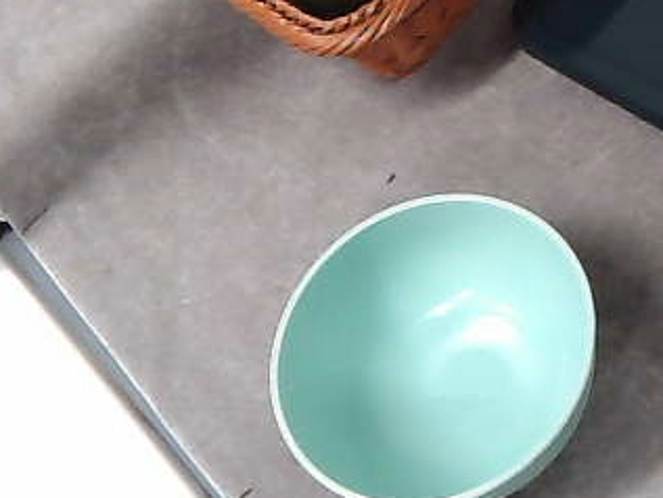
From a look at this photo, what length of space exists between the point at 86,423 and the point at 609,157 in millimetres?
264

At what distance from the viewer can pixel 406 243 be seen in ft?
1.200

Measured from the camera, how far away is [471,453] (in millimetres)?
346

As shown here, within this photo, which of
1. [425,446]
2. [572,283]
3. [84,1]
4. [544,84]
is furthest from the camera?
[84,1]

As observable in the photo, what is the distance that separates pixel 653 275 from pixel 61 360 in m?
0.283

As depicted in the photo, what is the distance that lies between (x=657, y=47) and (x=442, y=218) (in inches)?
5.14

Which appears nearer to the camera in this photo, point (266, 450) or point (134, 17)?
point (266, 450)

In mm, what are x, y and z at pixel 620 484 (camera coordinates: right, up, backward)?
(102, -83, -323)

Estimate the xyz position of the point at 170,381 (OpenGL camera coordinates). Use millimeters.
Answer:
(-74, -61, -435)

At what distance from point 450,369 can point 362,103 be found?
156mm

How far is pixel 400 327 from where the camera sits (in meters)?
0.377

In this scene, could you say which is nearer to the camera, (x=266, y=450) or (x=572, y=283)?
(x=572, y=283)

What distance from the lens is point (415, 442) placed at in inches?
14.00

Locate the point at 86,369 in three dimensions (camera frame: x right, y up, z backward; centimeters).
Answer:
(-11.8, -5.8, -46.1)

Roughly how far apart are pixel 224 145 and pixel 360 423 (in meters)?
0.194

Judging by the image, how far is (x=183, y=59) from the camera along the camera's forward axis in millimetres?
541

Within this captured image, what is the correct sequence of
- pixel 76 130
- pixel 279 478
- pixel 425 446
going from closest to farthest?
pixel 425 446, pixel 279 478, pixel 76 130

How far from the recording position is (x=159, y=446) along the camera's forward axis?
0.422 meters

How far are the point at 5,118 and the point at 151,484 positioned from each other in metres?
0.274

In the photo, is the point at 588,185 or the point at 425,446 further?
the point at 588,185

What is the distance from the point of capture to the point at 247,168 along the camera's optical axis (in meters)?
0.479

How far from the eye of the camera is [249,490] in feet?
1.277

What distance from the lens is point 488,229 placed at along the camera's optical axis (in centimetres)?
34.9
